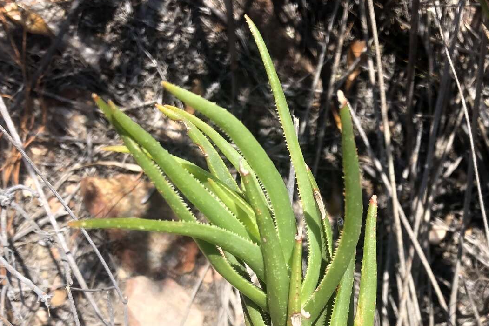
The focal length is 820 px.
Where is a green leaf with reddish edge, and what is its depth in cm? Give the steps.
Position in the image: (298, 168)
Endpoints: (250, 17), (315, 288)
Size in pixels = sqrt((315 - 250)^2 + (288 - 17)^2) = 279 px
True size ≈ 15.2 cm
Depth = focal length * true size / size in pixels = 820 * 15.2 / 279 = 44.7 cm
